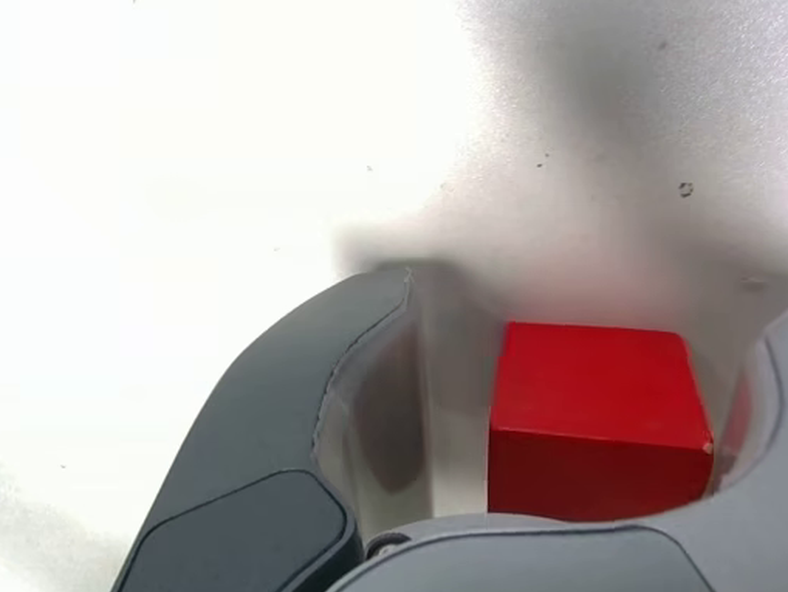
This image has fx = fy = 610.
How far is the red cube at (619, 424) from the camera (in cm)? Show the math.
Physical size ~ 3.9 cm
Opposite edges: (489, 417), (711, 430)
Apparent size = sqrt((711 - 489)**2 + (430 - 417)**2) = 222 px
Distance = focal length * physical size / apparent size = 610 * 3.9 / 222 = 10.7 cm
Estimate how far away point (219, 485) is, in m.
0.08
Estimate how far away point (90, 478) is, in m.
0.21
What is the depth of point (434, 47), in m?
0.12
